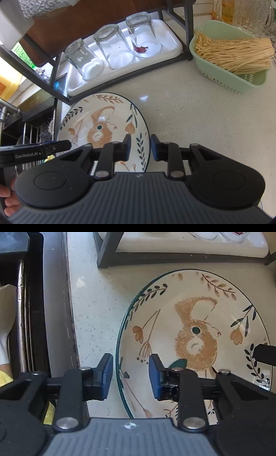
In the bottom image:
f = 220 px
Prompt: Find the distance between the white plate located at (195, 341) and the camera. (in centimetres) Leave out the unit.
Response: 21.2

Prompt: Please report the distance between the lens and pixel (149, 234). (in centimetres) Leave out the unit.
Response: 21.3

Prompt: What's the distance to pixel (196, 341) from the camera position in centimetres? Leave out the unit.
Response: 21.2

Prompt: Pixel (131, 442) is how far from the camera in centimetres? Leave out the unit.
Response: 5.7

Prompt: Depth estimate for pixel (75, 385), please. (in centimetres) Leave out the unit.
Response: 8.8

